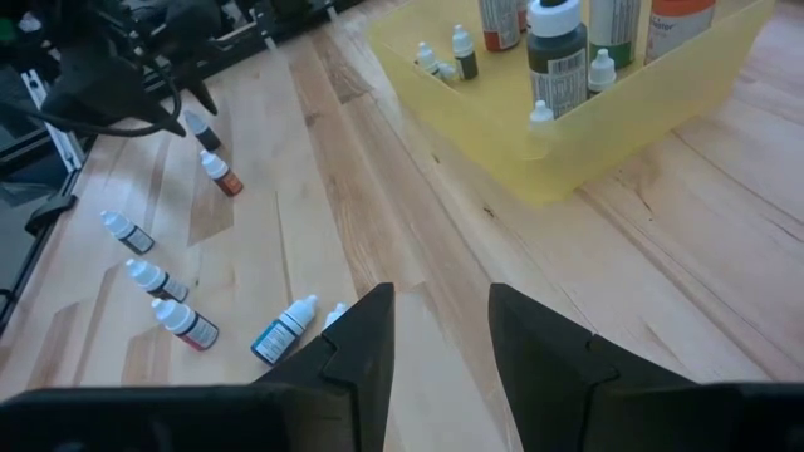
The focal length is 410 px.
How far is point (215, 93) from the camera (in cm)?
59.1
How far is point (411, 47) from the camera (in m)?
0.401
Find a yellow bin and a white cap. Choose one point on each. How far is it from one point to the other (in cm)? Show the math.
Yellow bin: at (540, 161), depth ≈ 22.9 cm
White cap: at (554, 20), depth ≈ 23.8 cm
Offset across the image ≈ 8.5 cm
Depth offset = 23.8 − 22.9 = 0.9 cm
Total distance = √(offset across the image² + depth offset²) = √(8.5² + 0.9²) = 8.5 cm
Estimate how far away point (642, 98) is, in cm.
23.4
